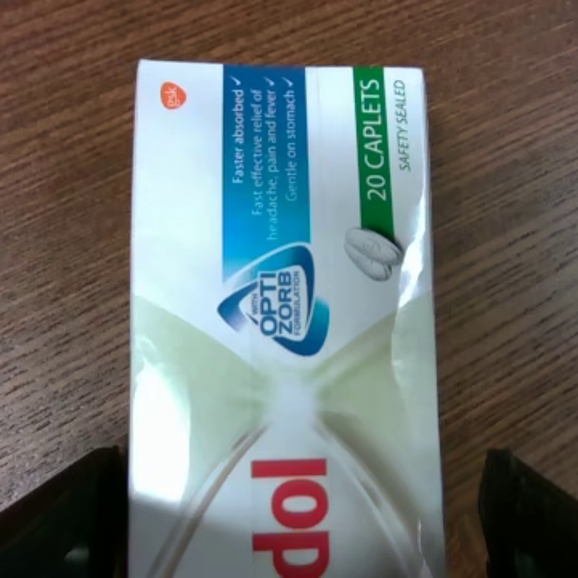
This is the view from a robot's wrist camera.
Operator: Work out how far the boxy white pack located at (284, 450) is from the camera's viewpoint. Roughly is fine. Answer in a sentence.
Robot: The distance between the lens and the boxy white pack is 3 in.
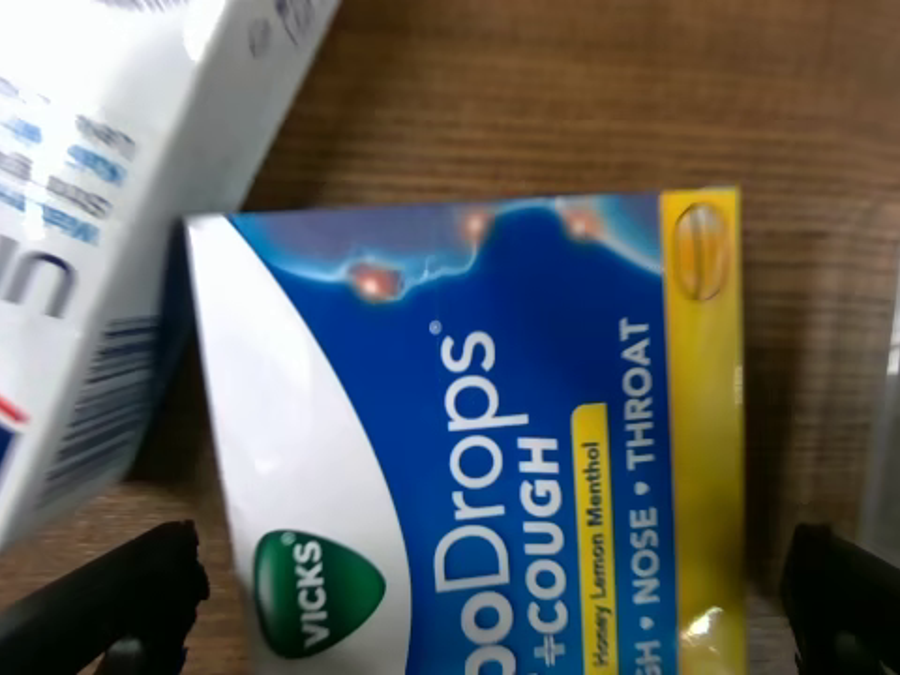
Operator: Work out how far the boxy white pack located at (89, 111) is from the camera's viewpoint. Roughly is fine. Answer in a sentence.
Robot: The distance between the lens and the boxy white pack located at (89, 111) is 3 in.
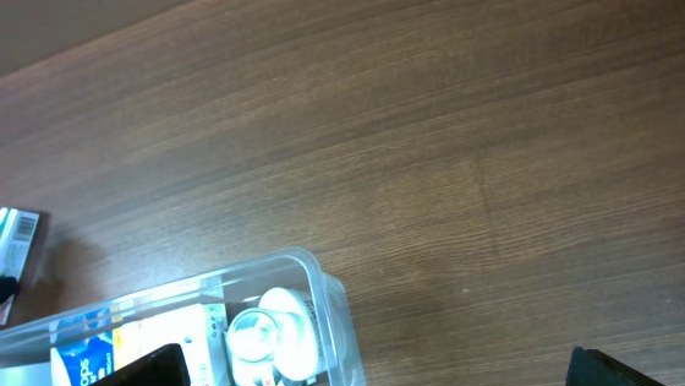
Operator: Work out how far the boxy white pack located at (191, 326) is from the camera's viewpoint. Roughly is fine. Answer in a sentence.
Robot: The distance between the lens and the boxy white pack located at (191, 326) is 13 in.
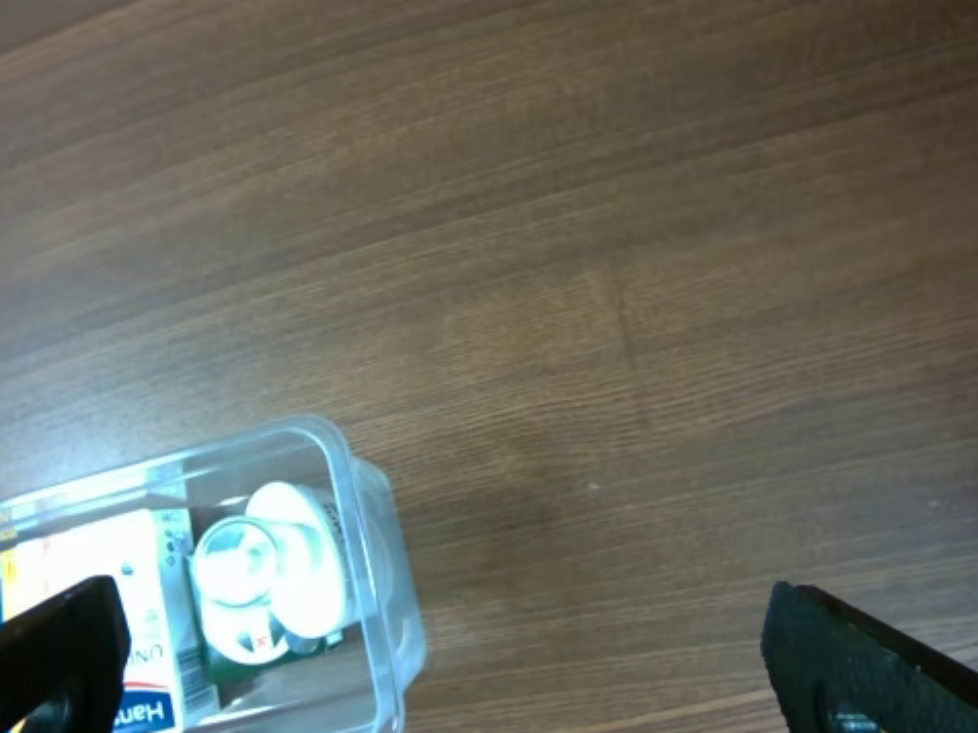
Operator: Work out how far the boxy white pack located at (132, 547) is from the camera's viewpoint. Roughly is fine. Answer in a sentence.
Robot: The distance between the lens and the boxy white pack located at (132, 547) is 13 in.
